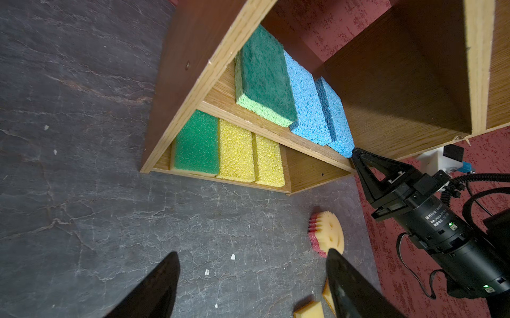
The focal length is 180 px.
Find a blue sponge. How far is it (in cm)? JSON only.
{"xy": [342, 144], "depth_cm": 27.8}
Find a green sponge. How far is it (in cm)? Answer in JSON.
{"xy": [263, 83], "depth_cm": 17.5}
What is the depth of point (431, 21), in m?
0.191
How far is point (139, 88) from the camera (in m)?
0.294
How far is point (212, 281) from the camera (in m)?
0.264
